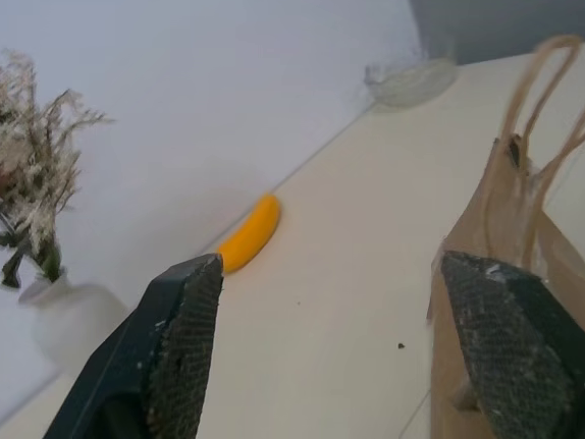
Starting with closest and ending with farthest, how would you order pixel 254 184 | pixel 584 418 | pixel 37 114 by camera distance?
1. pixel 584 418
2. pixel 37 114
3. pixel 254 184

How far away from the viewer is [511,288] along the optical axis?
0.074 meters

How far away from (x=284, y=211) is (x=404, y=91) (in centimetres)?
29.4

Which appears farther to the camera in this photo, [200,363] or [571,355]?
[200,363]

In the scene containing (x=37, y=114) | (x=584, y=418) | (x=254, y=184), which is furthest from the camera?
(x=254, y=184)

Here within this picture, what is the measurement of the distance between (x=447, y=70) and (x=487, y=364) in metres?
0.675

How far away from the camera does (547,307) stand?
0.228 ft

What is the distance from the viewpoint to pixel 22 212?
33.3 centimetres

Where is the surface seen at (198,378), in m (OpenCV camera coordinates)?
(-0.019, 0.032, 0.079)

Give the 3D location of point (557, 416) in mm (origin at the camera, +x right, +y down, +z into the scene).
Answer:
(41, 31, 60)

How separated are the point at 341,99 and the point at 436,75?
0.159m

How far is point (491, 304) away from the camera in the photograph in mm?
78

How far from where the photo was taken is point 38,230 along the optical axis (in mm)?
338

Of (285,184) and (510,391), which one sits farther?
(285,184)

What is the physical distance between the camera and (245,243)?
1.662 ft

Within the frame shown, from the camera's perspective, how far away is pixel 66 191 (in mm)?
354

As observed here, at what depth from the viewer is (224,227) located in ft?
2.015

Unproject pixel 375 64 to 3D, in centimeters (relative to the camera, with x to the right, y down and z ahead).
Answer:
(15.2, -28.3, 73.5)

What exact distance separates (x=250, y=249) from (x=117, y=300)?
16.8cm

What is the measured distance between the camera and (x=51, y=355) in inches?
14.64

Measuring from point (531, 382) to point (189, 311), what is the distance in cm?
6.2

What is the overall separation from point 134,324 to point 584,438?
0.242ft

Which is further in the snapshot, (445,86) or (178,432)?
(445,86)
